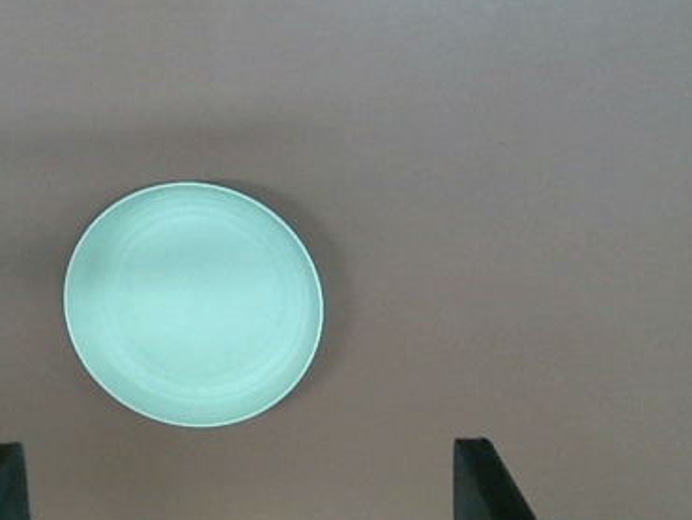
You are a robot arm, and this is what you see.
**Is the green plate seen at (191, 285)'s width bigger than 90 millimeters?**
yep

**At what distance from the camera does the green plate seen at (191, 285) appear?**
633 millimeters

